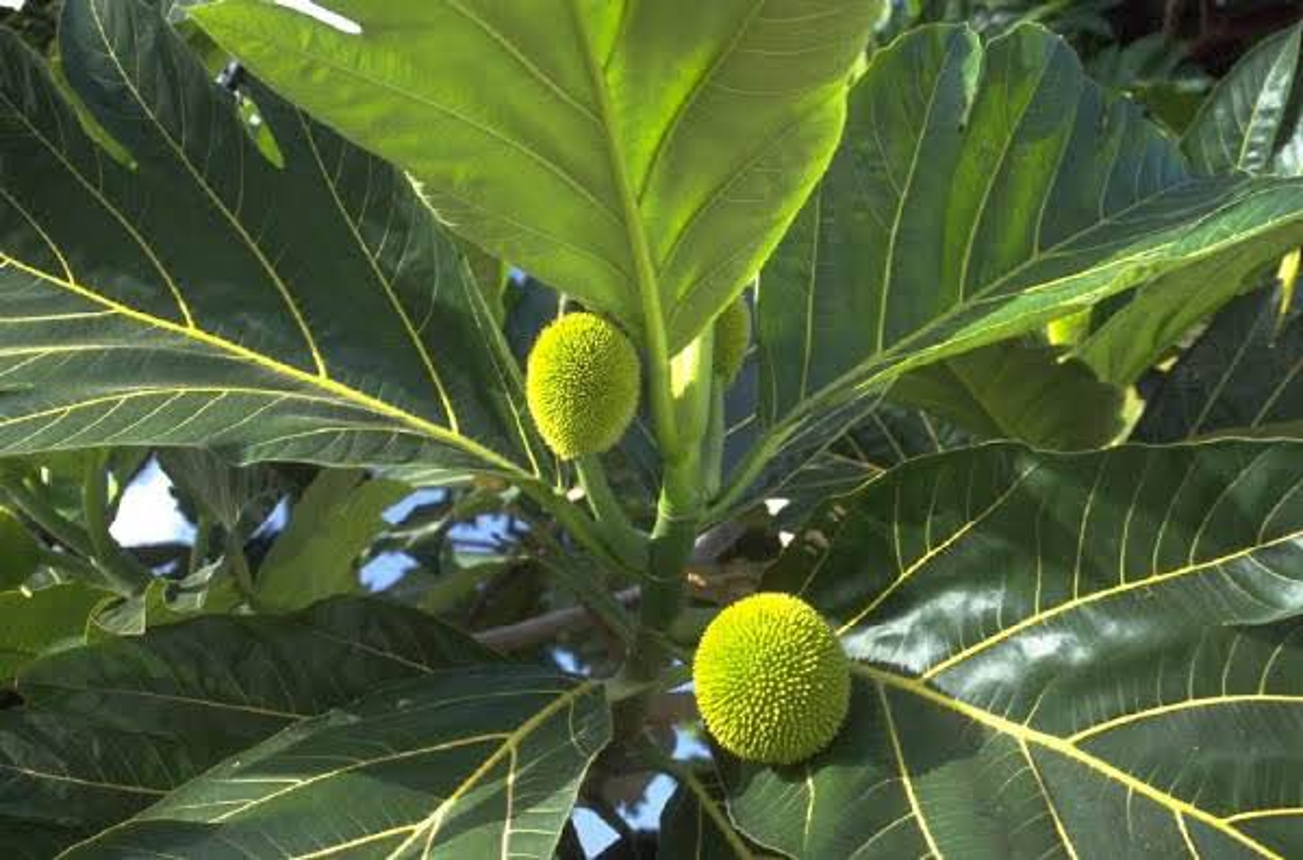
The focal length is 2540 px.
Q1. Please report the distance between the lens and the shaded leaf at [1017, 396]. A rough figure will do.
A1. 1.9 m

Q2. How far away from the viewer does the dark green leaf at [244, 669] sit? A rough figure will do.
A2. 1.6 m

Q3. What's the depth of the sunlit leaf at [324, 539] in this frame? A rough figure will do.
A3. 1.9 m

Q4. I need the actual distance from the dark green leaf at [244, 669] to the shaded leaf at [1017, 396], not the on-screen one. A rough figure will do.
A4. 0.6 m

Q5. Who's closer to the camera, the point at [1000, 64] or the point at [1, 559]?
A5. the point at [1000, 64]

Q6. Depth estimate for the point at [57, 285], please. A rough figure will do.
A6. 1.5 m

